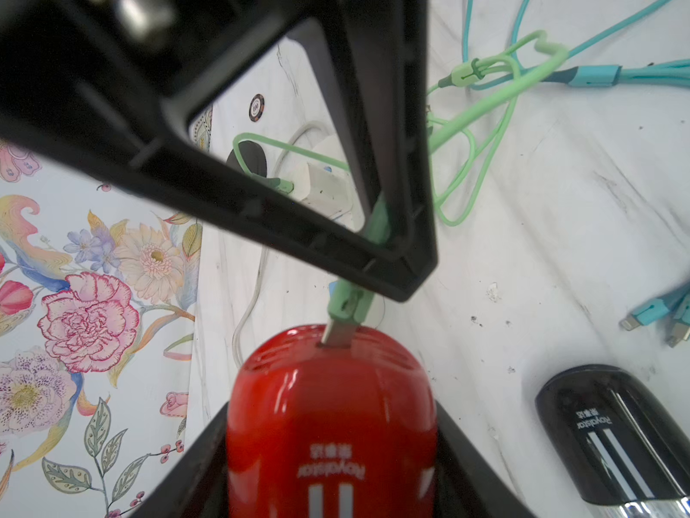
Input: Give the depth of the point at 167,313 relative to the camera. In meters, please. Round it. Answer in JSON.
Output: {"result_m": 0.55}
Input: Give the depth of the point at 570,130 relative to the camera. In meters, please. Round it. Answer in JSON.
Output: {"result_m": 0.20}
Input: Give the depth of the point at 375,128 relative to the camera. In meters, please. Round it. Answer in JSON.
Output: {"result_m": 0.06}
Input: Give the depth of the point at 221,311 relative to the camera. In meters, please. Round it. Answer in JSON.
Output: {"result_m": 0.49}
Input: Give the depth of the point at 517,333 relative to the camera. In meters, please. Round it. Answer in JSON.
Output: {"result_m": 0.21}
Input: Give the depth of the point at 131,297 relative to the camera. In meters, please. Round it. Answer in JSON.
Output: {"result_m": 0.51}
